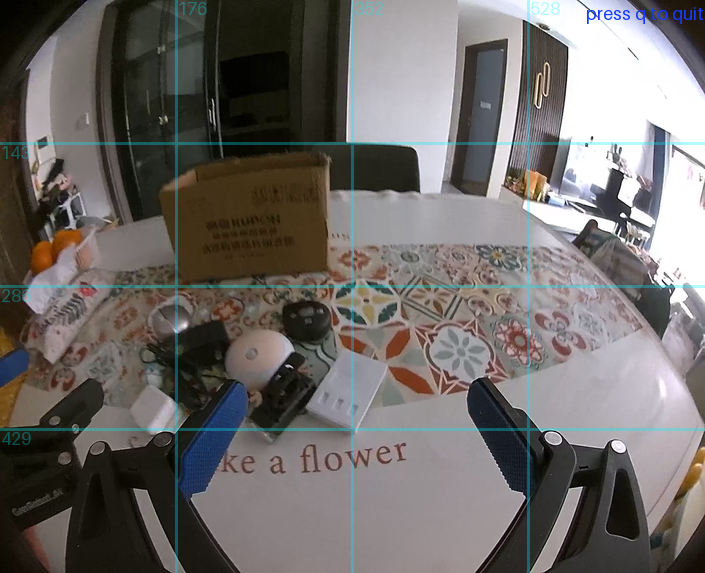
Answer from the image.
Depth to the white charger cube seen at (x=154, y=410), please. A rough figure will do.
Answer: Roughly 18 cm.
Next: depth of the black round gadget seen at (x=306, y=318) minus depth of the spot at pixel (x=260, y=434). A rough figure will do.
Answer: It's 9 cm deeper.
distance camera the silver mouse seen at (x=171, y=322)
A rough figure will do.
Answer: About 27 cm from the camera.
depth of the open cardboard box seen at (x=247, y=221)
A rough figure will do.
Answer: It's roughly 31 cm from the lens.
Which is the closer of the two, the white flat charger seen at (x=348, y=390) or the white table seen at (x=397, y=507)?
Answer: That's the white table.
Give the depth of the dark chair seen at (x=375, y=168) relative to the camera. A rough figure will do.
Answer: Depth: 80 cm.
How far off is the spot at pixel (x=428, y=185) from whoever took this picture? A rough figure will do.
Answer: Depth: 152 cm.
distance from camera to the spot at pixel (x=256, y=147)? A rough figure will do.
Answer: The spot at pixel (x=256, y=147) sits about 272 cm away.
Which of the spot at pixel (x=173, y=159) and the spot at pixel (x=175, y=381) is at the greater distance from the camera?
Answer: Looks like the spot at pixel (x=173, y=159).
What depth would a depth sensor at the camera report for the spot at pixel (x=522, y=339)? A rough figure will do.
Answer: About 30 cm.
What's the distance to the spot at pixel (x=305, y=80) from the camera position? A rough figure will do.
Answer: The camera is 115 cm from the spot at pixel (x=305, y=80).
